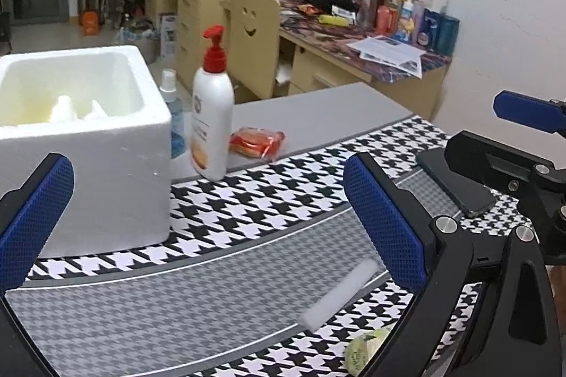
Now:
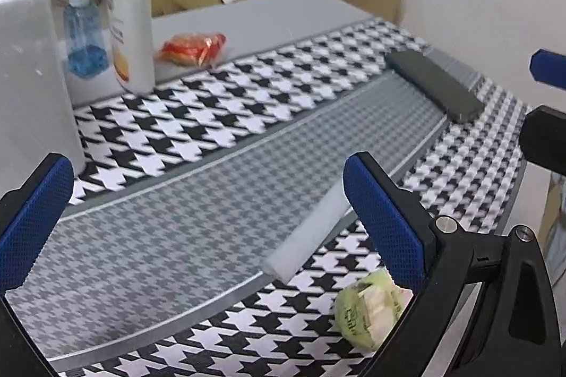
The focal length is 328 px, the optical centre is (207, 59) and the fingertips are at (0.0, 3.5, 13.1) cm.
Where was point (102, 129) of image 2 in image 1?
[181, 206]
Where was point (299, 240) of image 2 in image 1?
[327, 303]
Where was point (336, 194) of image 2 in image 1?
[359, 271]
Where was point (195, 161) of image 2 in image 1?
[255, 239]
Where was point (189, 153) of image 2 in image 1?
[251, 233]
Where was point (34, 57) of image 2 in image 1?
[155, 163]
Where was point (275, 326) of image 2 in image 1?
[301, 361]
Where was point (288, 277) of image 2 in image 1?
[315, 328]
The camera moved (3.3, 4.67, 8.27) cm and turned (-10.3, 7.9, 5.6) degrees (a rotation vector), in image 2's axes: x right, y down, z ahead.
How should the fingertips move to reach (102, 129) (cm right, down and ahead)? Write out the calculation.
In image 1: (181, 206)
Lens distortion: too large to triangulate
Estimated depth ≈ 30.1 cm
Right of the camera ≈ -10.2 cm
Down from the camera ≈ 6.7 cm
From the fingertips = (right, down, depth) - fingertips = (-10.2, 6.7, 30.1) - (0.0, 3.5, 13.1) = (-10.2, 3.2, 17.0) cm
Would the fingertips close on that exact spot? no
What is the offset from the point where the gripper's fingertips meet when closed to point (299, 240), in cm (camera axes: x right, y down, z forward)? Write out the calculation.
In image 1: (327, 303)
Lens distortion: too large to triangulate
Estimated depth ≈ 19.7 cm
Right of the camera ≈ 6.4 cm
Down from the camera ≈ 12.6 cm
From the fingertips = (right, down, depth) - fingertips = (6.4, 12.6, 19.7) - (0.0, 3.5, 13.1) = (6.4, 9.1, 6.6) cm
Would the fingertips close on that exact spot? no
